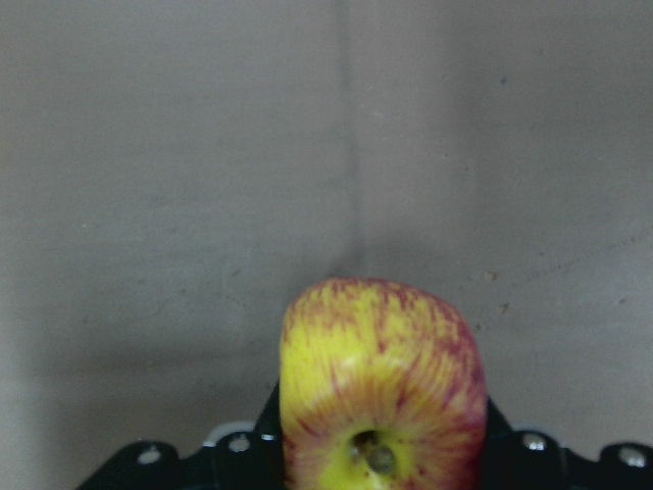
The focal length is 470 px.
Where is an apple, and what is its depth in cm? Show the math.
Pixel: (384, 393)
Opposite edges: (280, 383), (485, 383)
Size in the image = 485 - 280 = 205 px
Physical size ≈ 5.5 cm
Depth = focal length * physical size / size in the image = 470 * 5.5 / 205 = 12.6 cm
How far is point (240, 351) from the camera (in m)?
0.164
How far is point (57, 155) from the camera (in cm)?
15.8
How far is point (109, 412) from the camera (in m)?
0.163
